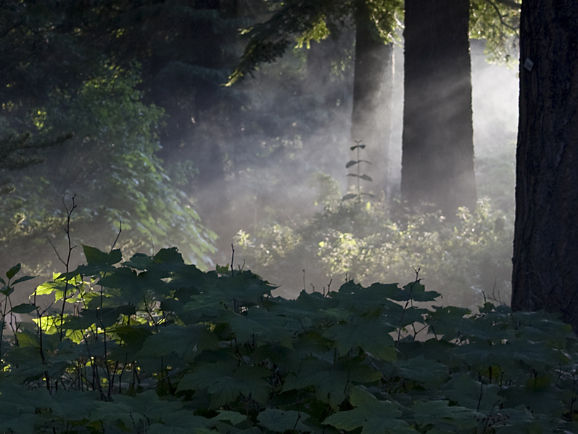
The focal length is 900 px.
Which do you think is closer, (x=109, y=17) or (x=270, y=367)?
(x=270, y=367)

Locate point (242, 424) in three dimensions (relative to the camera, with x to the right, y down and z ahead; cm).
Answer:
(-17, 75, 326)

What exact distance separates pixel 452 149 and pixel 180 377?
28.9ft

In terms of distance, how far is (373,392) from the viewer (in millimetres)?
3521

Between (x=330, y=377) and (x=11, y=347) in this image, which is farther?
(x=11, y=347)

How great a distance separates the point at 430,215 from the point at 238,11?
14.8 m

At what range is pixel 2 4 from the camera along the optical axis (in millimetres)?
21609

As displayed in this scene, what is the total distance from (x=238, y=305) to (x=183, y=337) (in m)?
0.45

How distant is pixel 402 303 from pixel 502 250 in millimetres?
2585

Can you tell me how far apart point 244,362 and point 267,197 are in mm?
22878

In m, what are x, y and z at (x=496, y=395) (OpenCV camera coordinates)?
(0.78, 0.68, 3.55)

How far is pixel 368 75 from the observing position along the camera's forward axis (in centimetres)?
1647

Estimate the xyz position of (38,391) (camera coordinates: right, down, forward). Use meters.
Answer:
(-0.84, 0.59, 2.96)

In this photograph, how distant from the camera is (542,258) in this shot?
19.8ft

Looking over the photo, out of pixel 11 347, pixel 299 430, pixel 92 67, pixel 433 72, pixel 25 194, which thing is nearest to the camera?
pixel 299 430

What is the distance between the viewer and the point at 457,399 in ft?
11.5

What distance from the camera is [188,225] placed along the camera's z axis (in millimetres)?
15303

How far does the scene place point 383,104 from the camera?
1717 cm

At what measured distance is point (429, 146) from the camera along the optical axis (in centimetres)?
1195

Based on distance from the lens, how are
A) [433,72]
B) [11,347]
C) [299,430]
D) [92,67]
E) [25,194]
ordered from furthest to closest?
[92,67]
[25,194]
[433,72]
[11,347]
[299,430]

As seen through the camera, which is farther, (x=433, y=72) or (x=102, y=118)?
(x=102, y=118)

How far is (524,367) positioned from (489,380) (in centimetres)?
19

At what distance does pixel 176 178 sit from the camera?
69.3 ft
